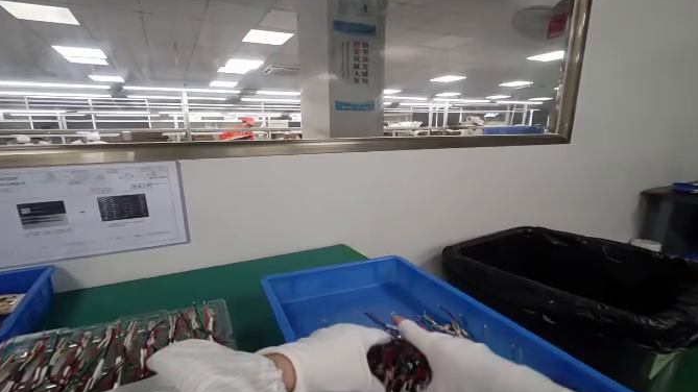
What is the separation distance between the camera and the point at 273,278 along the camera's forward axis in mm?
520

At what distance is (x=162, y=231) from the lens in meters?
0.609

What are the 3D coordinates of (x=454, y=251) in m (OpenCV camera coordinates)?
(0.282, 0.199, 0.939)

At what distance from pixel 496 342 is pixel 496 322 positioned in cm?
2.8

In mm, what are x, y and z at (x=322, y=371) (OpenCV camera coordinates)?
(-20, 163, 240)

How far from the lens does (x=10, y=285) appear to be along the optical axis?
1.631ft

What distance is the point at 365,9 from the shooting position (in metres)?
2.459

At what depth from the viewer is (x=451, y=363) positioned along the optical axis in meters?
0.277

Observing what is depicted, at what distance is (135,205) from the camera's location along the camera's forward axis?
1.893 ft

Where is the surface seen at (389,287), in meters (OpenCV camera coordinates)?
(0.067, 0.211, 0.596)

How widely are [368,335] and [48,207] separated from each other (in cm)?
58.0

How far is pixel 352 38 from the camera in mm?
2577

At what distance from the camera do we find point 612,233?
157.7 centimetres

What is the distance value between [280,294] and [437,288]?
9.48 inches

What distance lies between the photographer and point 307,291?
54.8 centimetres
